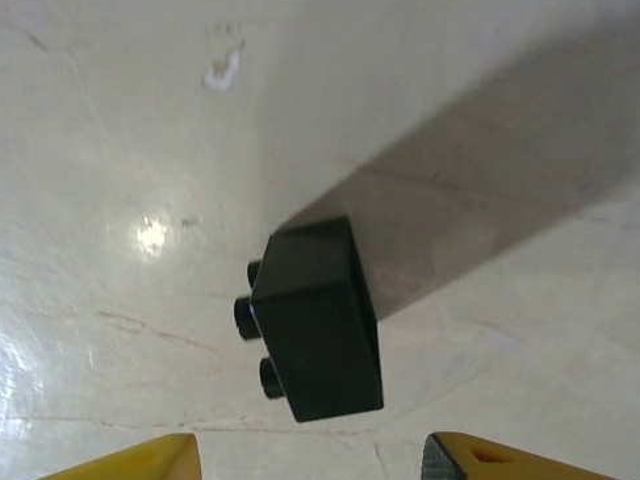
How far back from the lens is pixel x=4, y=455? 0.160 m
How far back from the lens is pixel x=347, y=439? 0.151 m
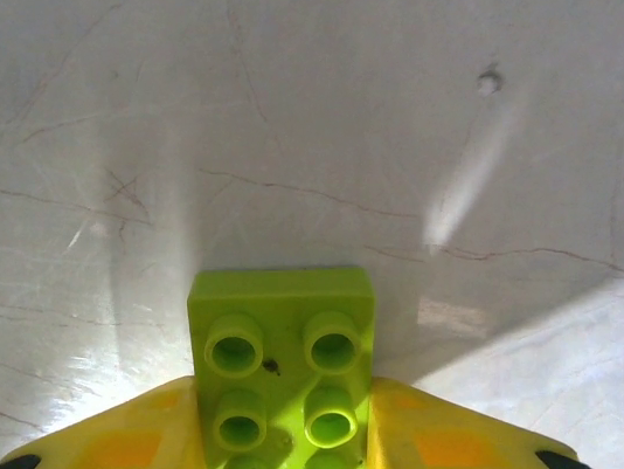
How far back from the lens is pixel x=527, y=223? 0.087 m
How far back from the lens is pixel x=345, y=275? 0.083 m
